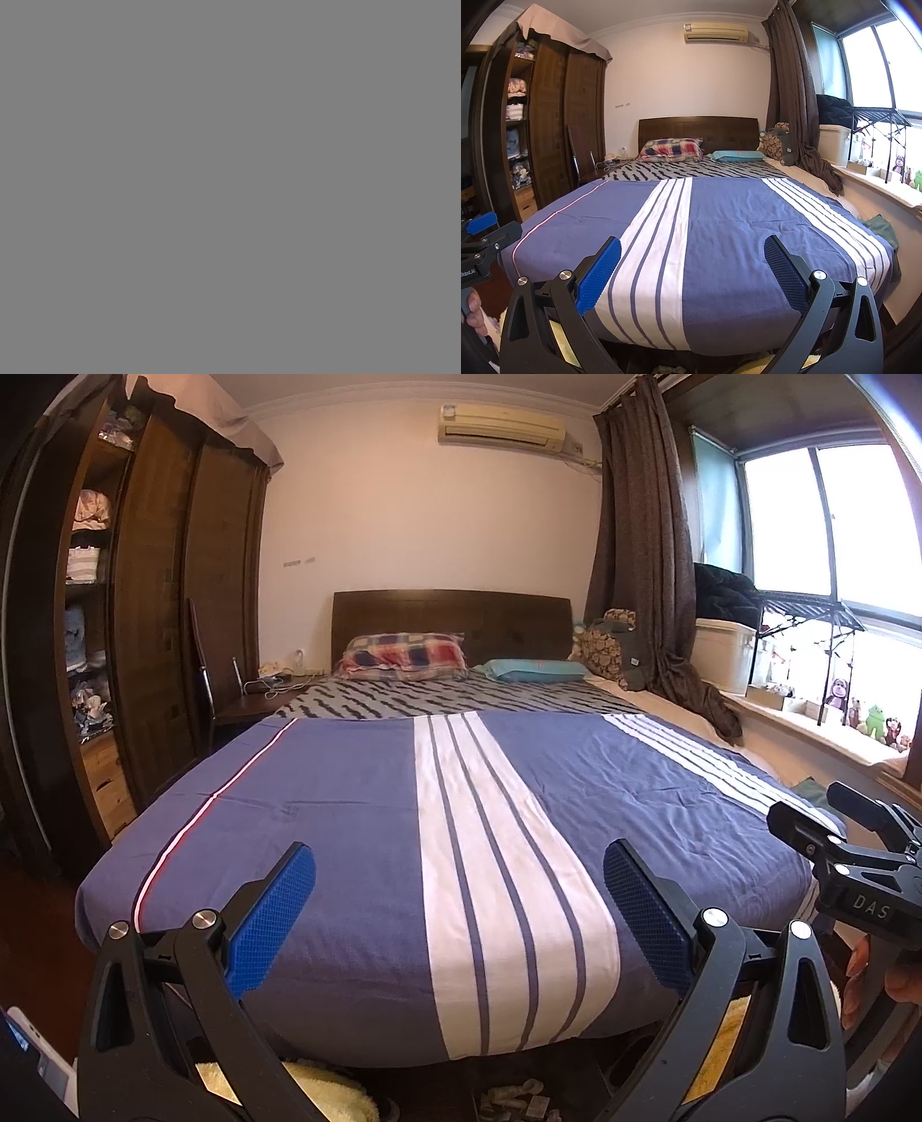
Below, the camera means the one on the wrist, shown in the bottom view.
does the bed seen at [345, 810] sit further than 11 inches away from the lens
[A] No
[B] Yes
B
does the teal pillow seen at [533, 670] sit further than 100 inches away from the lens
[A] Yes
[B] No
B
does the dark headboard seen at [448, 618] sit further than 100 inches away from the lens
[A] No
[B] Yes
A
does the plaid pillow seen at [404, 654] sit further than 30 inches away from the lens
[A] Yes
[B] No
A
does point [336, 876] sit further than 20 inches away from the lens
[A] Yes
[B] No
B
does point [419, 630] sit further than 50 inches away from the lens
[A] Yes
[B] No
A
